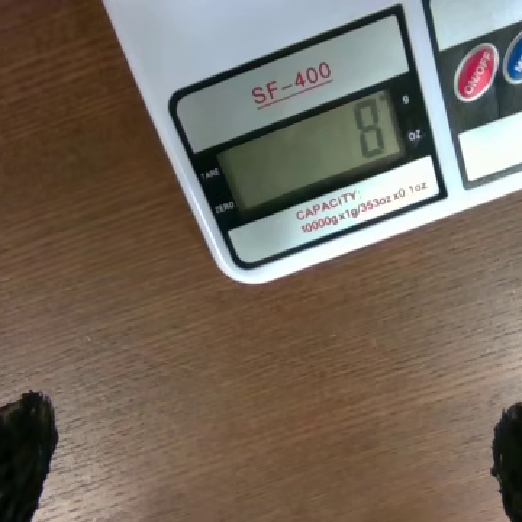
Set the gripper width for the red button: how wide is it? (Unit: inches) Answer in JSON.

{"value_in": 0.4}

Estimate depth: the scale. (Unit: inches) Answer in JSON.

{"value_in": 5.3}

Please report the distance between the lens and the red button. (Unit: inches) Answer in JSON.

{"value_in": 5.3}

